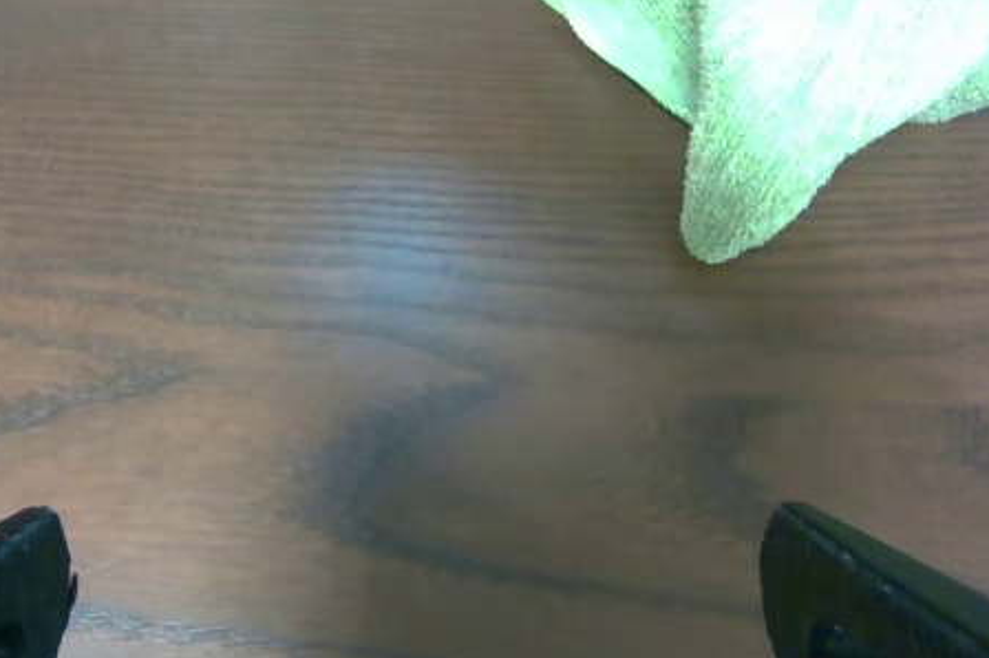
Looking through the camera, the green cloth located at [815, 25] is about 18.6 centimetres away.
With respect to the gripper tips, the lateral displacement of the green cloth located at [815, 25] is 10.7 centimetres right.
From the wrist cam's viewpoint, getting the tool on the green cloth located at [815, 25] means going up.
